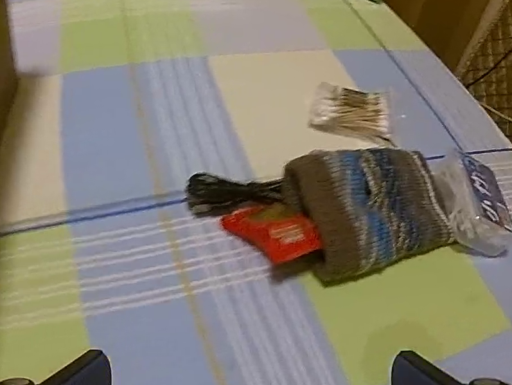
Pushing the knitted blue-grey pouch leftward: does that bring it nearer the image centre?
Yes

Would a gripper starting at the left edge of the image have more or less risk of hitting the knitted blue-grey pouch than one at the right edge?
Less

